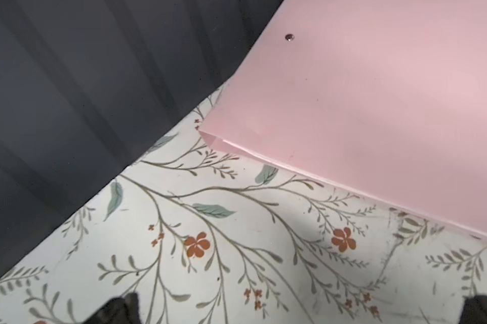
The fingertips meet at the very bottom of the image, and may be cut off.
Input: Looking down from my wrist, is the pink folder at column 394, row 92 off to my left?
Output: No.
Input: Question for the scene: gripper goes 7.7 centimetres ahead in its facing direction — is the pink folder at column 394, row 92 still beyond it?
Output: Yes.
